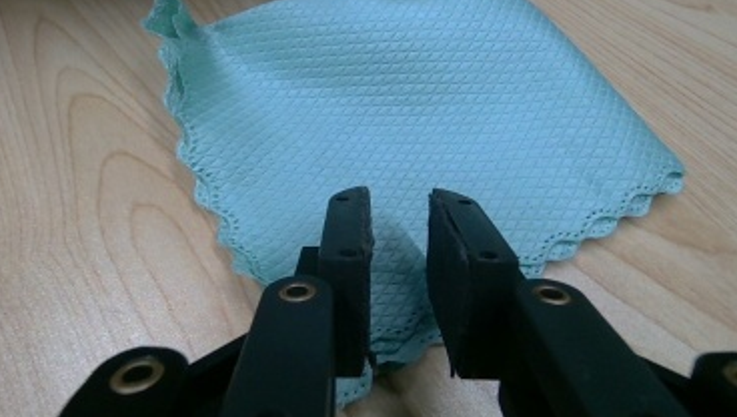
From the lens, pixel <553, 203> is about 11 cm away.
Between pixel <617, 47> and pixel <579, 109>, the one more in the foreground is pixel <579, 109>.
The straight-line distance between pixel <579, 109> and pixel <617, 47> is 7 cm.
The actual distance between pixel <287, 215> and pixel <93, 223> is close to 6 cm.
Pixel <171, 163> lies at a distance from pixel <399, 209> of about 7 cm.
